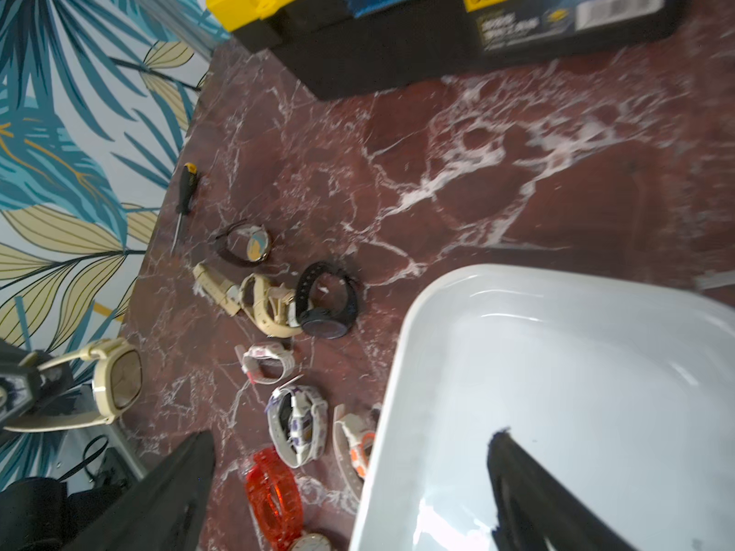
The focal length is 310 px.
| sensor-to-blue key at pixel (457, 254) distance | not visible |
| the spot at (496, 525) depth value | 20.7 cm |
